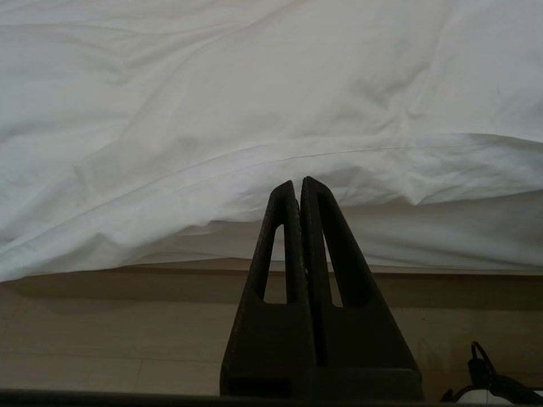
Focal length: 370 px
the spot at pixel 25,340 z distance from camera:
34.3 in
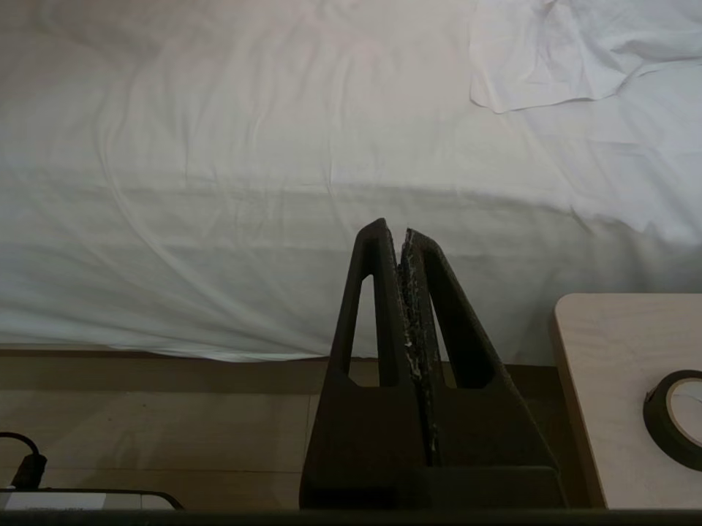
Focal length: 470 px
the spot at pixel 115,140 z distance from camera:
15.2 in
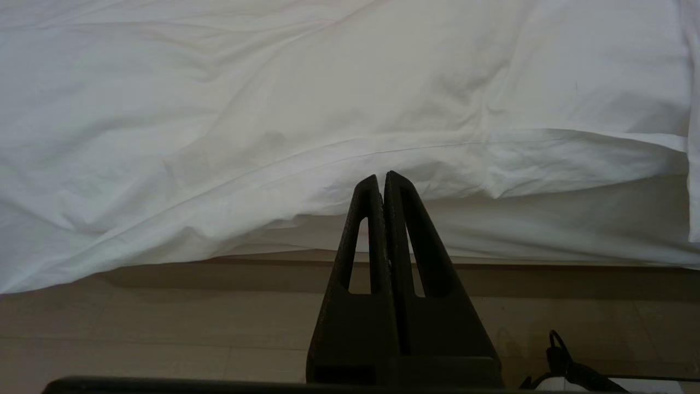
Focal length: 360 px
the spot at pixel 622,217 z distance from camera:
17.1 in
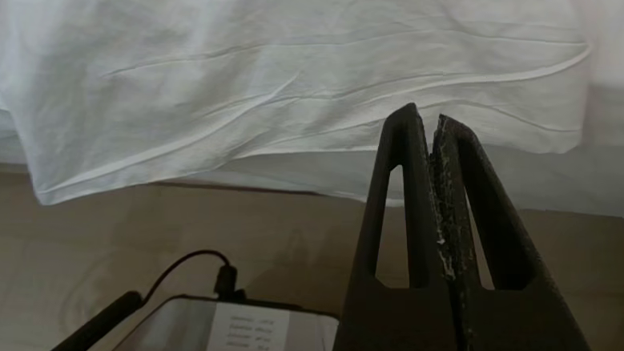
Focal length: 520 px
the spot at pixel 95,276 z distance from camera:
44.1 in
